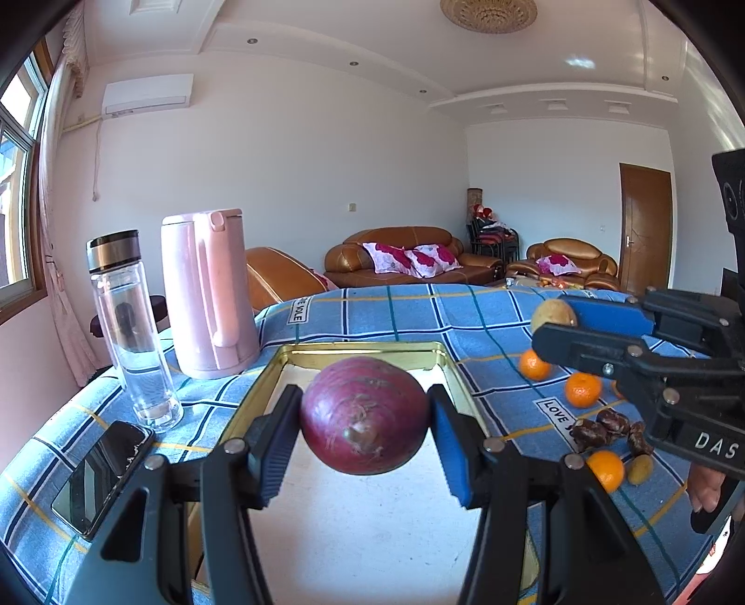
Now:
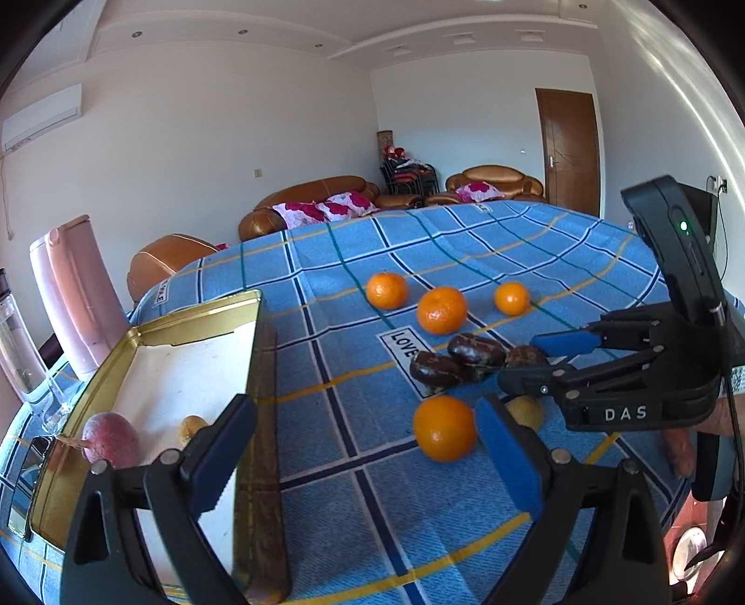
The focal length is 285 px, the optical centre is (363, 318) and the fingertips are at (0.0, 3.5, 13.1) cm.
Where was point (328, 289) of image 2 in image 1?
[477, 351]
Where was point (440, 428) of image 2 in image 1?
[610, 472]
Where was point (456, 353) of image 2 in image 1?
[604, 423]
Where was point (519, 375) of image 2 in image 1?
[640, 441]
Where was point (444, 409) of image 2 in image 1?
[610, 459]
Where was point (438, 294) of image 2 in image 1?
[584, 376]
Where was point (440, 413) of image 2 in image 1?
[608, 462]
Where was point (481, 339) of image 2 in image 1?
[619, 414]
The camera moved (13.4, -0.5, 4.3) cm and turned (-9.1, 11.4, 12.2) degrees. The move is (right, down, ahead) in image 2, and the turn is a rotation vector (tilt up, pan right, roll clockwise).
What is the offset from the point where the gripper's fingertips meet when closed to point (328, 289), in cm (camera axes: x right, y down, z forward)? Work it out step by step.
In image 1: (477, 351)
Lens distortion: too large to triangulate
Estimated depth ≈ 37.7 cm
Right of the camera = (x − centre x) × depth / focal length = (328 − 363) × 37.7 / 285 = -4.6 cm
Down from the camera = (y − centre y) × depth / focal length = (289 − 318) × 37.7 / 285 = -3.8 cm
Offset = (right, down, depth) − fingertips = (-4.6, -3.8, 37.7) − (0.0, 3.5, 13.1) = (-4.6, -7.3, 24.6) cm
Is that point where the fingertips would close? no
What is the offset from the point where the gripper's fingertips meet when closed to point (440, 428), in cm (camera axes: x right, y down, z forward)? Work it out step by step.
In image 1: (610, 472)
Lens distortion: too large to triangulate
Estimated depth ≈ 13.7 cm
Right of the camera ≈ 4.0 cm
Down from the camera ≈ 5.8 cm
Offset = (right, down, depth) − fingertips = (4.0, 5.8, 13.7) − (0.0, 3.5, 13.1) = (4.0, 2.3, 0.6) cm
Is that point where the fingertips would close? no
